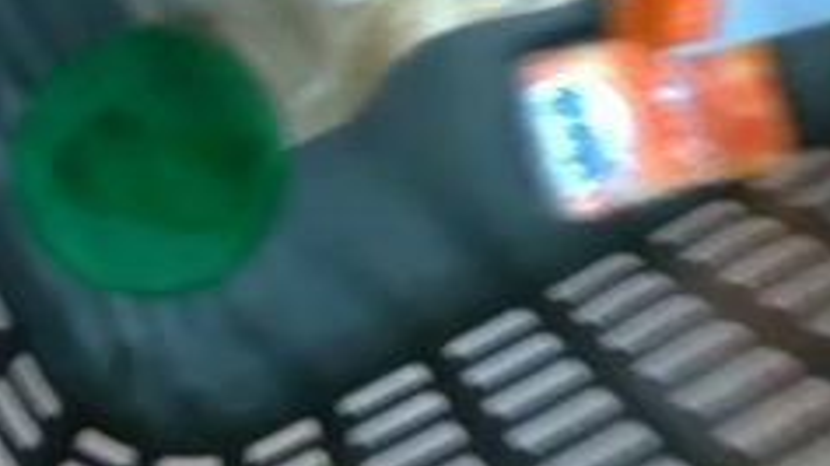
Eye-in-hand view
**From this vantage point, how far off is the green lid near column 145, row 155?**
27.1 centimeters

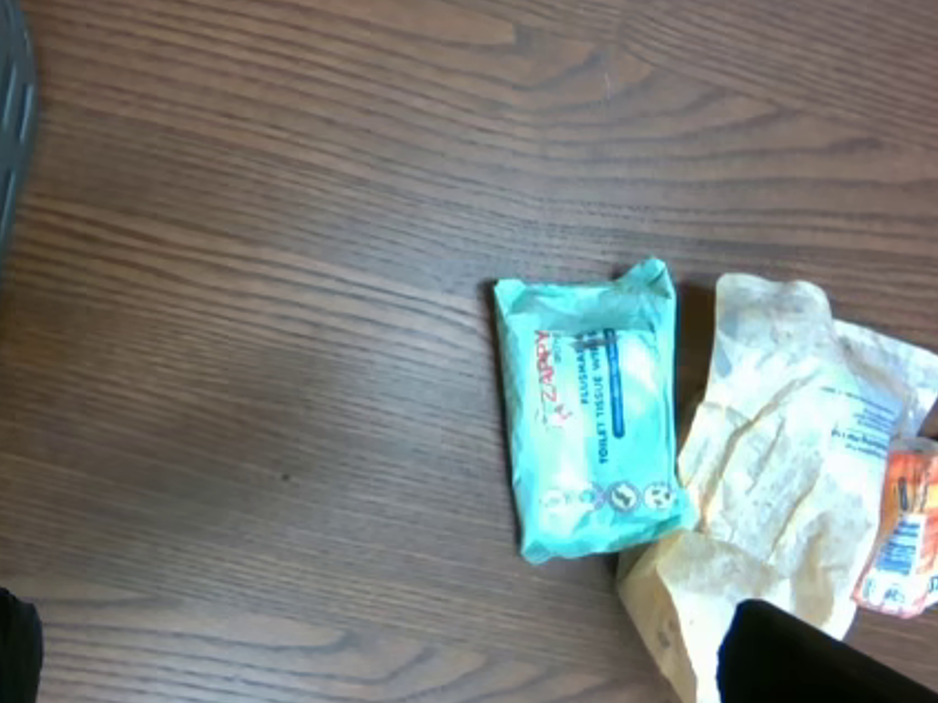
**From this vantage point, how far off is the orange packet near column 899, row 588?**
31.2 centimeters

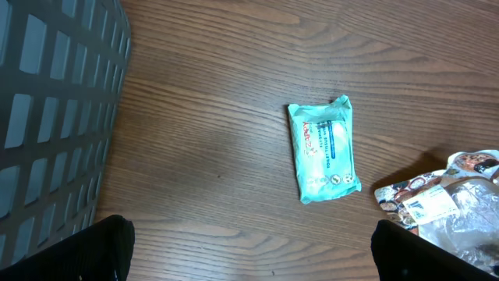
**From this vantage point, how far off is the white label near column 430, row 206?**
31.1 centimeters

